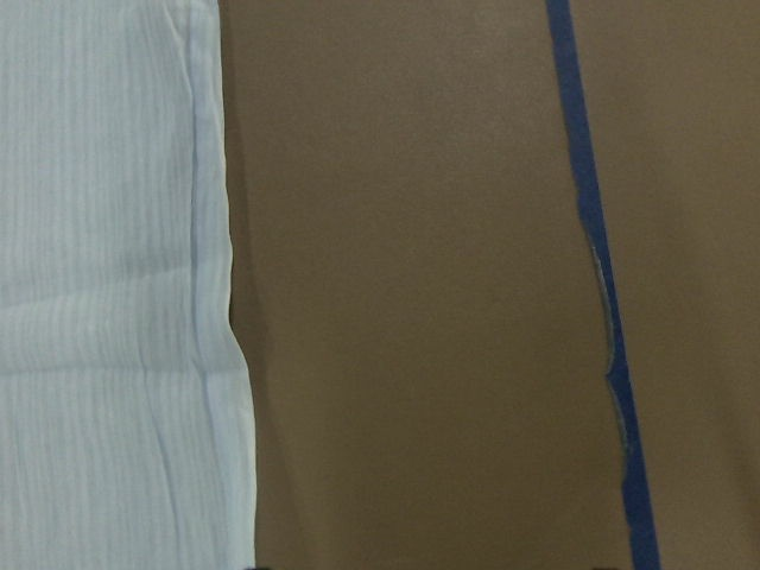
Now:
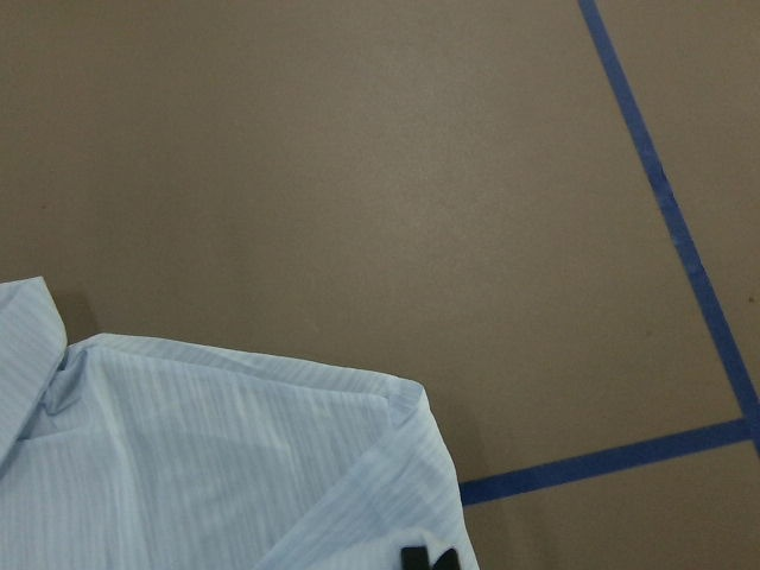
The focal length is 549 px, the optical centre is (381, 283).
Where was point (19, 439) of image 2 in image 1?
out of view
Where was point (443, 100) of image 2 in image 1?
out of view
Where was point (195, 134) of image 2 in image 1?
out of view
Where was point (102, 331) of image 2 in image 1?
out of view
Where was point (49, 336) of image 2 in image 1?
out of view
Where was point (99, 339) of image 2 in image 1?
out of view
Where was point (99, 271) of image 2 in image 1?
out of view
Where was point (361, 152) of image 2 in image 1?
out of view
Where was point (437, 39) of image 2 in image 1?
out of view
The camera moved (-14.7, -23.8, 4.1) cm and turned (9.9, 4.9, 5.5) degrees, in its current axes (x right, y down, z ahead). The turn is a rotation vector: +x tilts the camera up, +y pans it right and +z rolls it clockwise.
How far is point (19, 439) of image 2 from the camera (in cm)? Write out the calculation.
In image 1: out of view, so can't triangulate
Depth by eye ≈ 25.0 cm
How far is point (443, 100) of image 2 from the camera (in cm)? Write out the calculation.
In image 1: out of view, so can't triangulate
Depth by eye ≈ 31.1 cm
